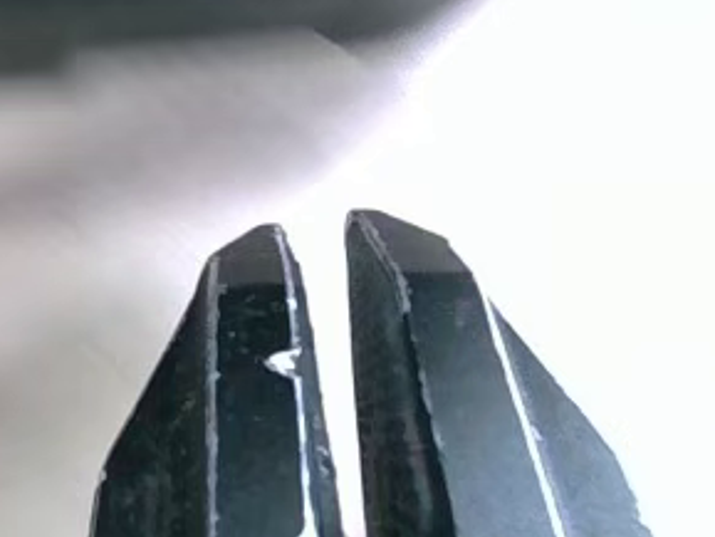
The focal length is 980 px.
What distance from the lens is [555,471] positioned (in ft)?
0.219

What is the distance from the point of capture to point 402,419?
7.0 cm

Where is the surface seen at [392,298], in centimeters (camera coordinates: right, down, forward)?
(0.2, 0.2, 7.7)

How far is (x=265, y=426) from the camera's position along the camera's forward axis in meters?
0.067

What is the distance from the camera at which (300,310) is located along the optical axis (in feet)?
0.253

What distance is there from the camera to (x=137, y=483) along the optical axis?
2.58 inches

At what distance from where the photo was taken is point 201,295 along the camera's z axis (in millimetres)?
78

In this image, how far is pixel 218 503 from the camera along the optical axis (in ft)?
0.204

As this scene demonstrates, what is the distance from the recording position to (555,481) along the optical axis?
6.6 cm

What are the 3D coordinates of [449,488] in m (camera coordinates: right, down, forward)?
(0.005, 0.013, 0.063)

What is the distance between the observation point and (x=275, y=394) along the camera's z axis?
0.226ft
